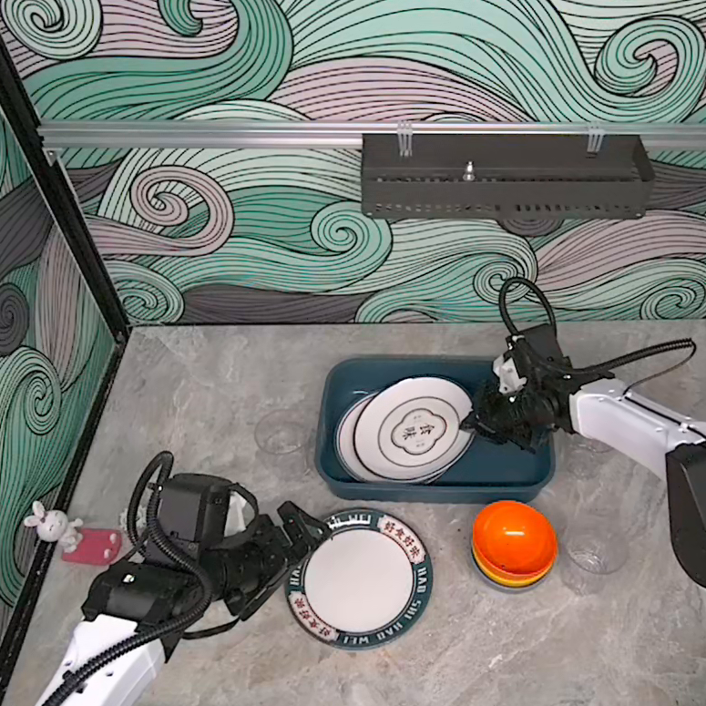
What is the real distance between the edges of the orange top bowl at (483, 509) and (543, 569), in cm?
10.9
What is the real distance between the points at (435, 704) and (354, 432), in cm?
41.5
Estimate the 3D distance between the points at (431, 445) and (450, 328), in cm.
31.6
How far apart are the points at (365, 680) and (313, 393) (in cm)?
48.9
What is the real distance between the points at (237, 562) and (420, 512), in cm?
37.6
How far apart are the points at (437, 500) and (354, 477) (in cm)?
13.0
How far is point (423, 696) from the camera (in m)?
0.827
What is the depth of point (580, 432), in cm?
75.5
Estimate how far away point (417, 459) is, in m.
1.010
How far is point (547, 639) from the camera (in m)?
0.873
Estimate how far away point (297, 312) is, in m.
1.255
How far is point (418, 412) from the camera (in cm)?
106.1
